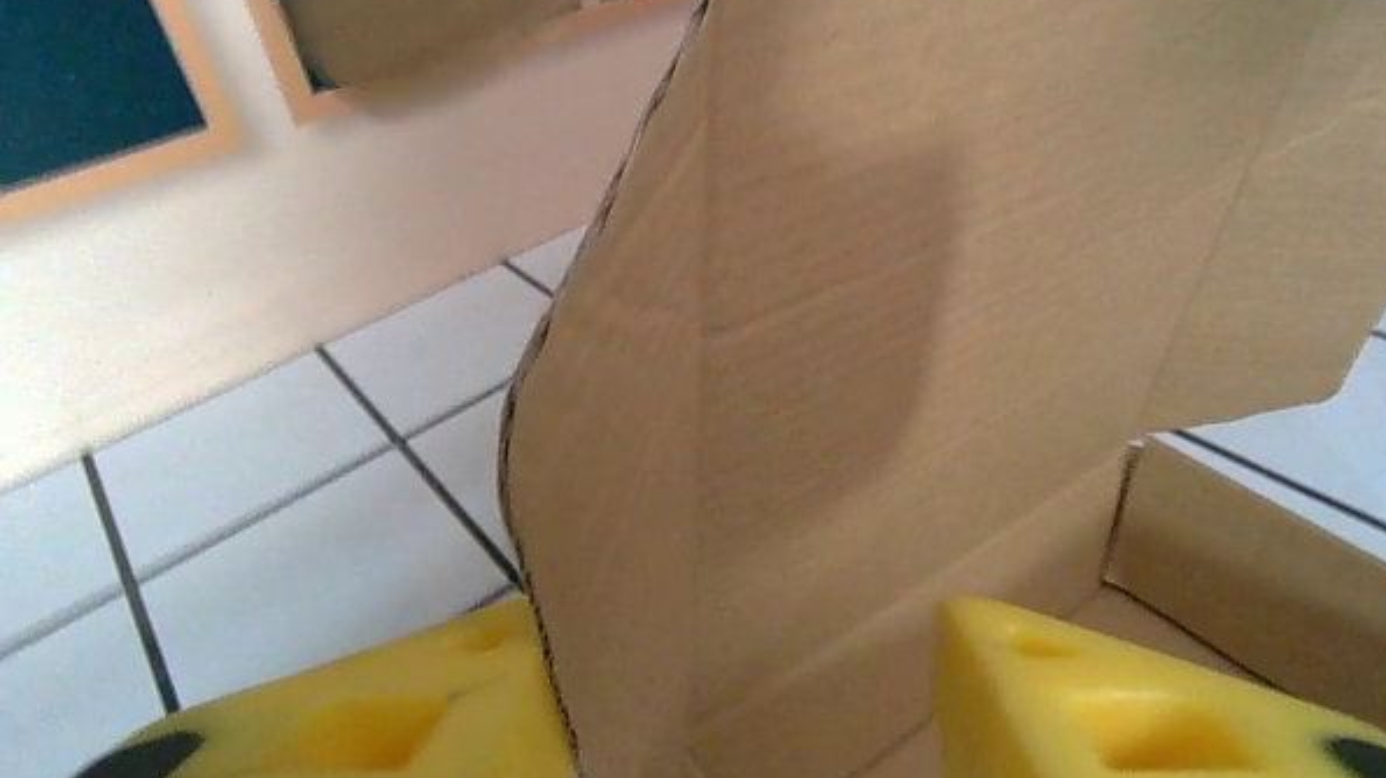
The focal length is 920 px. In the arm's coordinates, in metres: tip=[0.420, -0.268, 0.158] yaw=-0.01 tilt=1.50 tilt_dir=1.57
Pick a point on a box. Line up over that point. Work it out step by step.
Box: at (1049, 152)
Spot straight below the gripper: below the picture
Offset right in the picture ≈ 0.048 m
Offset up in the picture ≈ 0.069 m
Picture right, in the arm's axes = (cos(yaw), sin(yaw)) = (cos(-0.01), sin(-0.01)) = (1.000, -0.010)
Picture up, in the arm's axes = (-sin(yaw), cos(yaw)) = (0.010, 1.000)
Move = offset right * picture right + offset up * picture up = 0.048 * (1.000, -0.010) + 0.069 * (0.010, 1.000) = (0.049, 0.069) m
Target = tip + move = (0.420, -0.268) + (0.049, 0.069) = (0.469, -0.199) m
Distance to move = sqrt(0.049^2 + 0.069^2) = 0.085 m
Lined up before moving (within 0.02 m)? 0.085 >= 0.02, so no
